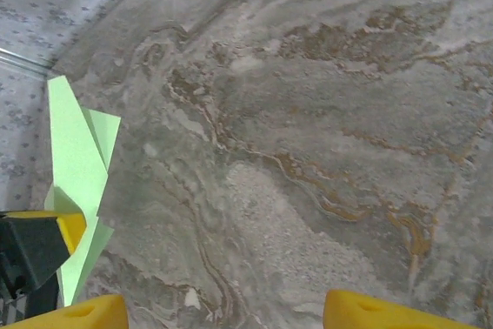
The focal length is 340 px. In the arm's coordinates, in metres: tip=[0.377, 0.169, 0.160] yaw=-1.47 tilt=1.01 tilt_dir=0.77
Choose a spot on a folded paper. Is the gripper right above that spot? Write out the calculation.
Folded paper: at (77, 158)
Going straight down, the gripper lands at: (404, 290)
Error right in the image ≈ -0.210 m
Error up in the image ≈ 0.109 m
Image right, in the arm's axes = (cos(yaw), sin(yaw)) = (cos(-1.47), sin(-1.47)) = (0.101, -0.995)
Image up, in the arm's axes = (-sin(yaw), cos(yaw)) = (0.995, 0.101)
Move = error right × image right + error up × image up = -0.210 × (0.101, -0.995) + 0.109 × (0.995, 0.101) = (0.087, 0.220) m
Goal = tip + move = (0.377, 0.169) + (0.087, 0.220) = (0.464, 0.389) m
Length of the move = √(0.087² + 0.220²) = 0.237 m
Lined up (within 0.02 m)? 0.237 ≥ 0.02, so no
